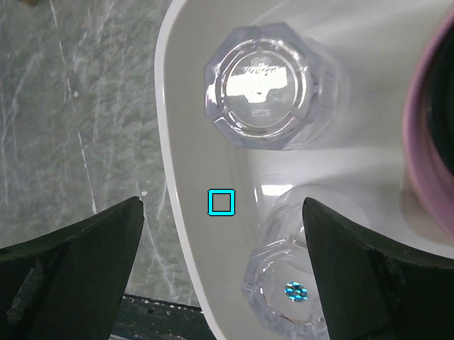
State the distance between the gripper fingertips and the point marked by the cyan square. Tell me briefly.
Estimated at 3.2in.
